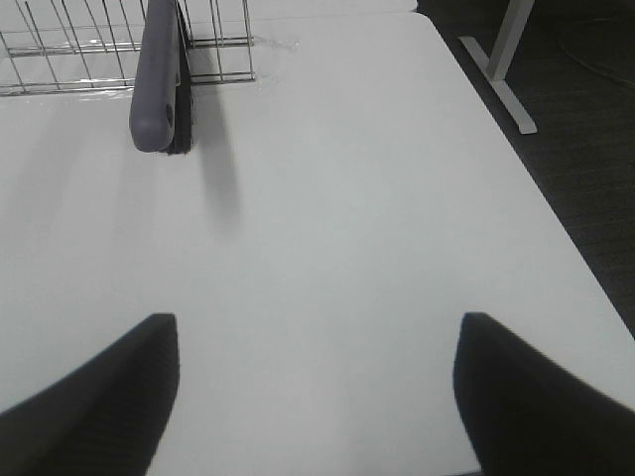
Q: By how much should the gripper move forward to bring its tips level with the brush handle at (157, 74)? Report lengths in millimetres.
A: ~284 millimetres
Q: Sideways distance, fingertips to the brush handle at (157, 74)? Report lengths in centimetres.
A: 11.2 centimetres left
